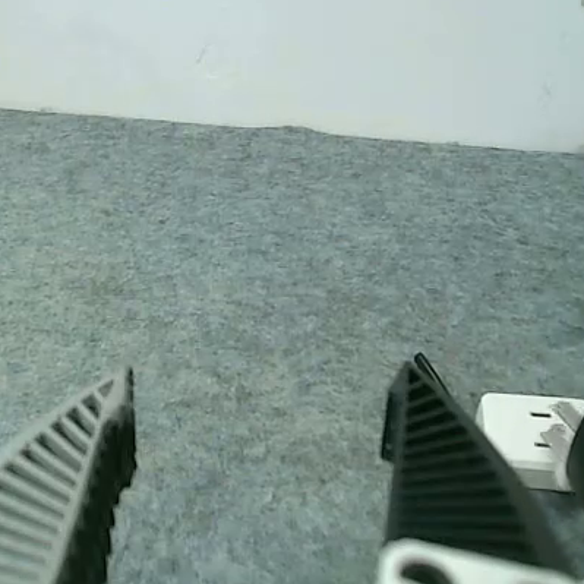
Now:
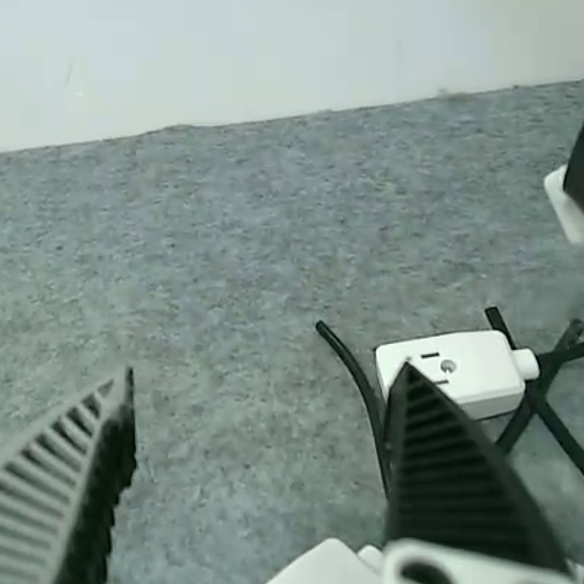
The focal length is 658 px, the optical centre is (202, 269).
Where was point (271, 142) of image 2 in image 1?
[391, 163]
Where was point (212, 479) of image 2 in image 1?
[286, 485]
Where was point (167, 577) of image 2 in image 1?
[227, 572]
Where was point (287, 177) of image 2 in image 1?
[403, 201]
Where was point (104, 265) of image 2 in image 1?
[204, 249]
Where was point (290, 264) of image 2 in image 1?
[395, 289]
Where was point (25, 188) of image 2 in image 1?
[136, 156]
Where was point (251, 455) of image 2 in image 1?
[328, 471]
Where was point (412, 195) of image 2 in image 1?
[534, 247]
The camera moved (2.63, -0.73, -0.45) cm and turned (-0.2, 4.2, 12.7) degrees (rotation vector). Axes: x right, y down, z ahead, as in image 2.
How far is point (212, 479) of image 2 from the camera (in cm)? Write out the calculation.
Match in image 1: (286, 485)
Lens distortion: small
Corrected for the turn = (286, 485) rotated by (0.2, -4.2, -12.7) degrees = (282, 462)
Disparity in x = 282 − 212 = 70 px
Pixels from centre = 282 − 202 = 80 px
Depth = (focal length × move right − pixels from centre × move ahead) / disparity = (658 × 2.63 − 80 × (-0.45)) / 70 = (1730.54 − (-36)) / 70 = 1766.54 / 70 = 25.2 cm
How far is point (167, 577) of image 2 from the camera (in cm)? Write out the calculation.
Match in image 1: (227, 572)
Lens distortion: small
Corrected for the turn = (227, 572) rotated by (0.2, -4.2, -12.7) degrees = (245, 561)
Disparity in x = 245 − 167 = 78 px
Pixels from centre = 245 − 202 = 43 px
Depth = (focal length × move right − pixels from centre × move ahead) / disparity = (658 × 2.63 − 43 × (-0.45)) / 78 = (1730.54 − (-19.35)) / 78 = 1749.89 / 78 = 22.4 cm
